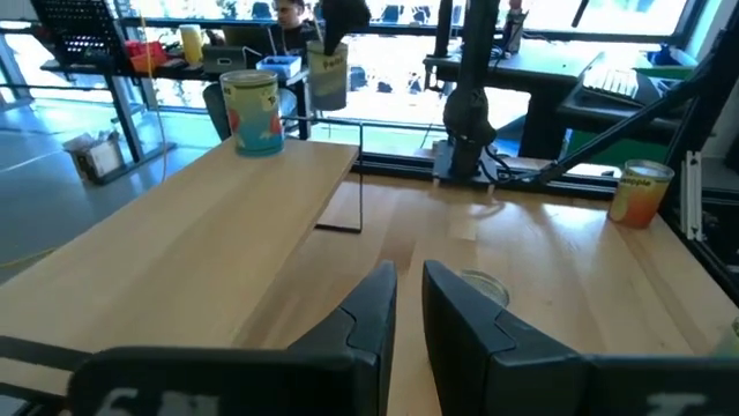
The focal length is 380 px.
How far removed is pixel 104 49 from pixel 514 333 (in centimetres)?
268.5

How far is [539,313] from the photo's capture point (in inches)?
18.21

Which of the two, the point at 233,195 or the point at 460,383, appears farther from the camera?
the point at 233,195

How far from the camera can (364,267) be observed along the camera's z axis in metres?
0.54

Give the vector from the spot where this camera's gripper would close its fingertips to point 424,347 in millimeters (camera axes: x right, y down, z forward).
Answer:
(48, 133, 310)

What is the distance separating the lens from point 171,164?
9.256 feet

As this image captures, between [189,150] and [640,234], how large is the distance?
3.13m

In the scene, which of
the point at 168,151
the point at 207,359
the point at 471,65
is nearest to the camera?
the point at 207,359

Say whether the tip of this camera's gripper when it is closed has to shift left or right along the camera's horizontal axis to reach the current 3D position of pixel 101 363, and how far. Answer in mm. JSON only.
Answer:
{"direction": "left", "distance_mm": 36}

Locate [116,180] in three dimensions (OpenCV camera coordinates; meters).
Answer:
(-1.822, -0.221, 2.630)

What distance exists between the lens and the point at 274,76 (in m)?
0.46

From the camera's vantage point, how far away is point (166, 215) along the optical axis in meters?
0.37

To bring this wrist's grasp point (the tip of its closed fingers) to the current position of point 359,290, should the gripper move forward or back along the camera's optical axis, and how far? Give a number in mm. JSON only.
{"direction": "back", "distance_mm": 27}

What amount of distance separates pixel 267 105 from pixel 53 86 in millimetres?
4449

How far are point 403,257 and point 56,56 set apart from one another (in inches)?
102.78

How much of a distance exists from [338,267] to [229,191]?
194mm

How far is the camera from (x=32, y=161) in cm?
287.0

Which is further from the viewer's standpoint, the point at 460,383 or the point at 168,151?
the point at 168,151

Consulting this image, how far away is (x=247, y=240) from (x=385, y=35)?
10.579ft

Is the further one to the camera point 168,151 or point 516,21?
point 168,151

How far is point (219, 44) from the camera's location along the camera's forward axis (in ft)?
7.31

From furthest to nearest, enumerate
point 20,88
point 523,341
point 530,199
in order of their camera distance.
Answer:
point 20,88
point 530,199
point 523,341

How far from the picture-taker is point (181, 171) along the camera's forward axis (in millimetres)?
449

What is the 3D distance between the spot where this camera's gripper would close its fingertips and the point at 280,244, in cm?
23.8

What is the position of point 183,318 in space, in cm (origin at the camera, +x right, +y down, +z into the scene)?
(-13.0, 7.3, 25.4)

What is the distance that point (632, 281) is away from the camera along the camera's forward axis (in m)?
0.52

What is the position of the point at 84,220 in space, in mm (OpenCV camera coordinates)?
(-1688, 48, 2170)
